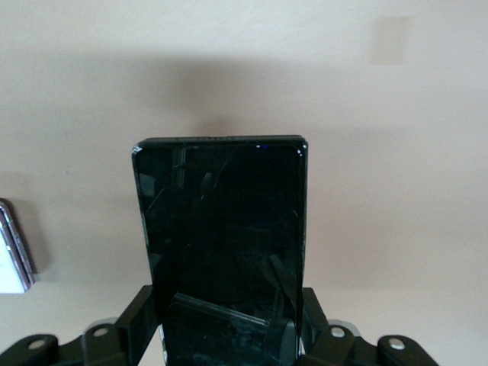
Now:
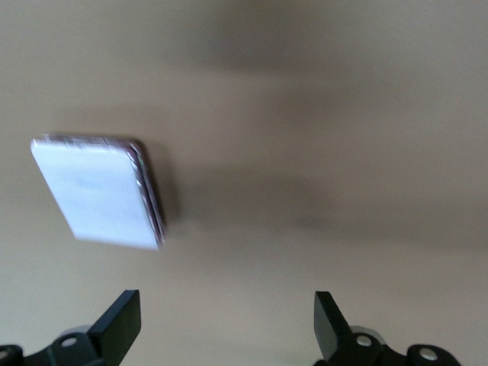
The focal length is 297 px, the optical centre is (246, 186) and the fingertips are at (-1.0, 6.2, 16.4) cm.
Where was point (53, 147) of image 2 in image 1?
out of view
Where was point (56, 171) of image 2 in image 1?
out of view
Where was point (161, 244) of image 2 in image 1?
[28, 286]
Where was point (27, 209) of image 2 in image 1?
out of view
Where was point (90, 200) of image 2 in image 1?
out of view
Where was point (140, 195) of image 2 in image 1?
[5, 246]
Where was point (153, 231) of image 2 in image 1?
[19, 275]
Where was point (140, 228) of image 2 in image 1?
[6, 274]
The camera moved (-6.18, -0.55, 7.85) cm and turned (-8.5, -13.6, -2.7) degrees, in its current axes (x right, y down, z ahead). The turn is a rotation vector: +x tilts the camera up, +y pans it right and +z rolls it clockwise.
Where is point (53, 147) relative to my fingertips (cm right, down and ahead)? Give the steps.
Match in image 1: out of view, so can't triangulate
Depth by eye ≈ 18.8 cm
Right of the camera ≈ -12.4 cm
Down from the camera ≈ -2.5 cm
Offset = (right, down, depth) − fingertips = (-12.4, -2.5, 18.8) − (-1.0, 6.2, 16.4) = (-11.4, -8.7, 2.4) cm
Between the fingers? no
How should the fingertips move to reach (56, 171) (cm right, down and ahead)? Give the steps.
Match in image 1: out of view, so can't triangulate
Depth by eye ≈ 20.0 cm
Right of the camera ≈ -13.0 cm
Down from the camera ≈ -1.0 cm
Offset = (right, down, depth) − fingertips = (-13.0, -1.0, 20.0) − (-1.0, 6.2, 16.4) = (-12.0, -7.2, 3.6) cm
Between the fingers? no
